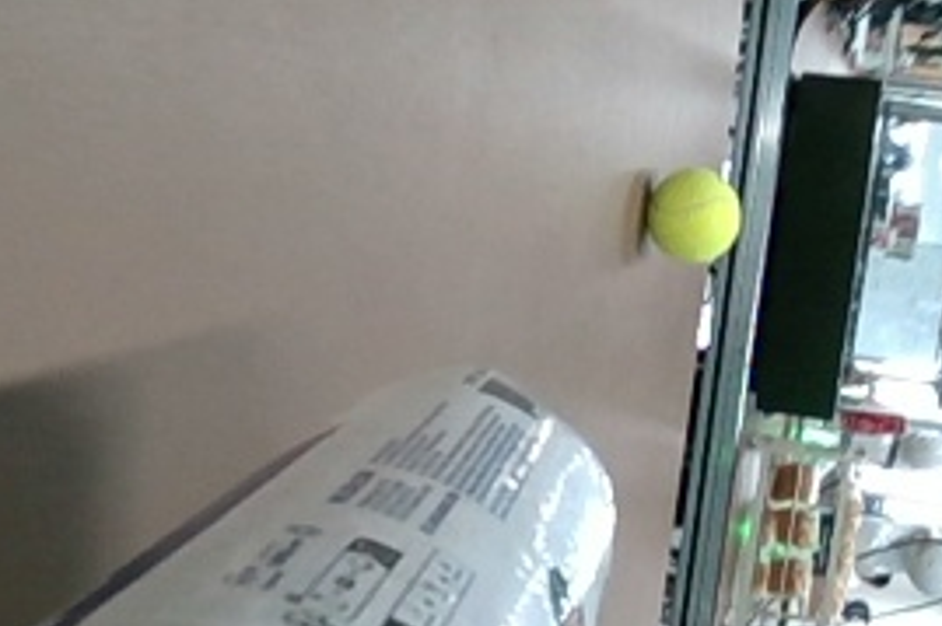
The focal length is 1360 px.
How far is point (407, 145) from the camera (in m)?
0.479
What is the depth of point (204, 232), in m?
0.347
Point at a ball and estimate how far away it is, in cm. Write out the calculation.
Location: (695, 222)
Edge pixels: (660, 182), (727, 249)
Size in the image = √((727 - 660)² + (249 - 182)²) = 95 px
Physical size ≈ 6.7 cm
Depth = focal length × physical size / size in the image = 1360 × 6.7 / 95 = 95.9 cm
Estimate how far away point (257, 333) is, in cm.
38.5
